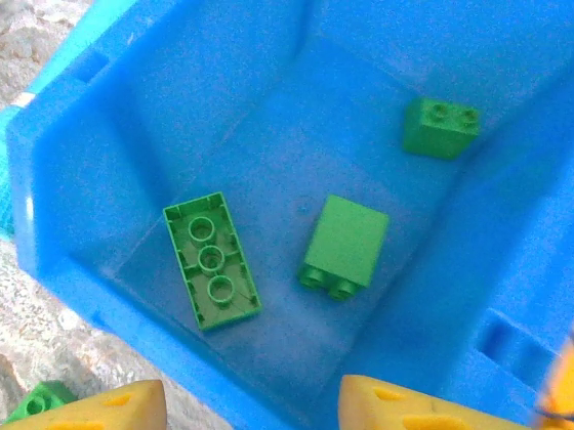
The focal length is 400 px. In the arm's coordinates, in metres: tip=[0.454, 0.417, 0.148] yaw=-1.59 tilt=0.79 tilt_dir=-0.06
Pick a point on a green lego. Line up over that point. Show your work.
Green lego: pixel (214, 270)
Spot straight below the gripper: (247, 395)
Error right in the image ≈ -0.014 m
Error up in the image ≈ 0.057 m
Image right, in the arm's axes = (cos(yaw), sin(yaw)) = (cos(-1.59), sin(-1.59)) = (-0.019, -1.000)
Image up, in the arm's axes = (-sin(yaw), cos(yaw)) = (1.000, -0.019)
Move = error right × image right + error up × image up = -0.014 × (-0.019, -1.000) + 0.057 × (1.000, -0.019) = (0.057, 0.013) m
Goal = tip + move = (0.454, 0.417) + (0.057, 0.013) = (0.511, 0.430) m
Length of the move = √(0.057² + 0.013²) = 0.058 m
Lined up before moving (within 0.02 m)? 0.058 ≥ 0.02, so no
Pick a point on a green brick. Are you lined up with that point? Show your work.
Green brick: pixel (440, 128)
Spot straight below the gripper: (247, 395)
Error right in the image ≈ 0.107 m
Error up in the image ≈ 0.135 m
Image right, in the arm's axes = (cos(yaw), sin(yaw)) = (cos(-1.59), sin(-1.59)) = (-0.019, -1.000)
Image up, in the arm's axes = (-sin(yaw), cos(yaw)) = (1.000, -0.019)
Move = error right × image right + error up × image up = 0.107 × (-0.019, -1.000) + 0.135 × (1.000, -0.019) = (0.133, -0.110) m
Goal = tip + move = (0.454, 0.417) + (0.133, -0.110) = (0.587, 0.307) m
Length of the move = √(0.133² + (-0.110)²) = 0.173 m
Lined up (within 0.02 m)? 0.173 ≥ 0.02, so no
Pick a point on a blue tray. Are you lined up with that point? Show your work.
Blue tray: pixel (267, 102)
Spot straight below the gripper: (247, 395)
Error right in the image ≈ 0.016 m
Error up in the image ≈ 0.170 m
Image right, in the arm's axes = (cos(yaw), sin(yaw)) = (cos(-1.59), sin(-1.59)) = (-0.019, -1.000)
Image up, in the arm's axes = (-sin(yaw), cos(yaw)) = (1.000, -0.019)
Move = error right × image right + error up × image up = 0.016 × (-0.019, -1.000) + 0.170 × (1.000, -0.019) = (0.170, -0.019) m
Goal = tip + move = (0.454, 0.417) + (0.170, -0.019) = (0.624, 0.398) m
Length of the move = √(0.170² + (-0.019)²) = 0.171 m
Lined up (within 0.02 m)? 0.171 ≥ 0.02, so no
